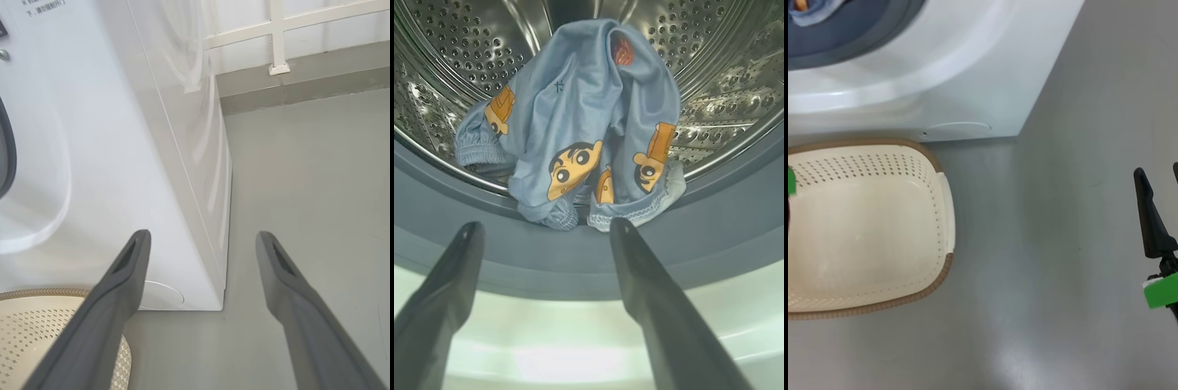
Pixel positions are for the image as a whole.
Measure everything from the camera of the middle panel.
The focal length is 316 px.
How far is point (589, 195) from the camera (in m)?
0.19
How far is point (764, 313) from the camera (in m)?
0.19
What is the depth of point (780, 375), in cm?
20.6
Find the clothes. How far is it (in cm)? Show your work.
Pixel: (589, 132)
Endpoints: (517, 207), (667, 68)
Apparent span = √((667 - 517)² + (207 - 68)²) = 205 px
Physical span ≈ 11.4 cm
Depth = focal length · physical span / apparent span = 316 · 11.4 / 205 = 17.6 cm
